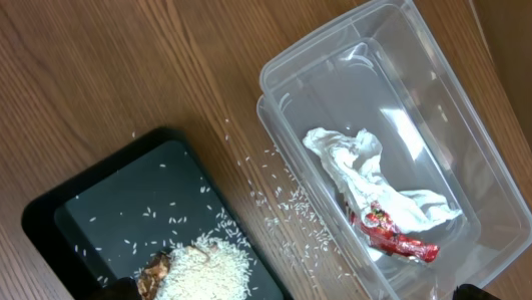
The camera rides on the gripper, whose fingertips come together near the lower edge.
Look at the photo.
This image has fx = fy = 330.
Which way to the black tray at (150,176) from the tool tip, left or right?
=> Left.
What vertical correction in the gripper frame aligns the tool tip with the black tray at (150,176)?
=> Down: 90 millimetres.
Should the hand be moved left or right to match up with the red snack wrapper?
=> Right.
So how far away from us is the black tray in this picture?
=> Roughly 384 millimetres.
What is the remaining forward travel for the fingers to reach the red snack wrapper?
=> Roughly 259 millimetres.
